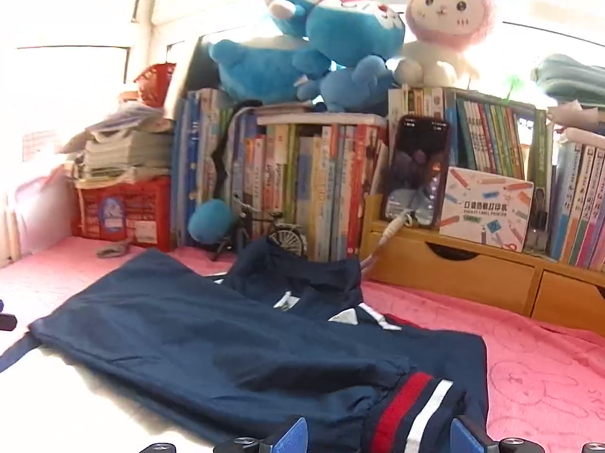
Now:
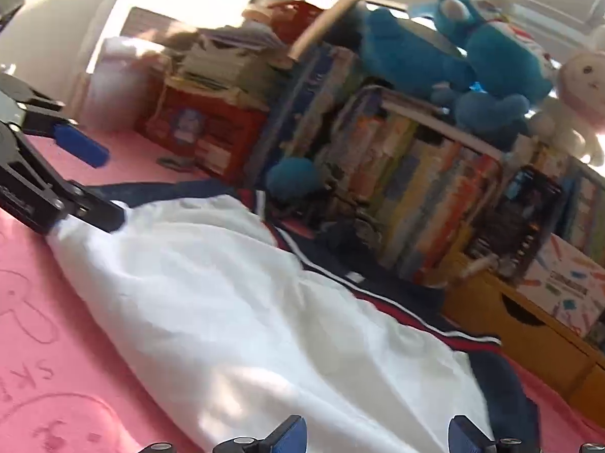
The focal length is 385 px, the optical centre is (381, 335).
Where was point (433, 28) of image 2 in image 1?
[275, 33]
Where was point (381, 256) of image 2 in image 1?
[313, 255]
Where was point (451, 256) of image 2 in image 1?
[367, 228]
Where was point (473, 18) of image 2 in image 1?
[302, 8]
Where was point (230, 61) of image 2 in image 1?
[119, 144]
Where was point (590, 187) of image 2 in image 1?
[474, 108]
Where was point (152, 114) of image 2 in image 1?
[80, 216]
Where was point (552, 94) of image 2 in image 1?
[408, 38]
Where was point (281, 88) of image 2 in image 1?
[170, 147]
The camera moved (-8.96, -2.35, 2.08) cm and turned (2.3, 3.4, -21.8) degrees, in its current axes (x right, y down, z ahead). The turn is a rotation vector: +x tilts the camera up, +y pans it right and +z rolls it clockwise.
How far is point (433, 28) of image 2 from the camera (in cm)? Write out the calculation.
Same point in image 1: (275, 33)
Lens distortion: too large to triangulate
Depth ≈ 46.2 cm
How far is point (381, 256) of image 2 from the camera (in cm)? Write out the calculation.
Same point in image 1: (313, 255)
Lens distortion: small
With the camera's turn undone = (313, 255) rotated by (-2.3, -3.4, 21.8) degrees = (322, 246)
Disparity in x = 322 - 381 = -59 px
Pixels from centre = 322 - 381 = -59 px
Depth = (focal length × move right - pixels from centre × move ahead) / disparity = (385 × (-8.96) - (-59) × 2.08) / (-59) = (-3449.6 - (-122.72)) / (-59) = -3326.88 / (-59) = 56.4 cm
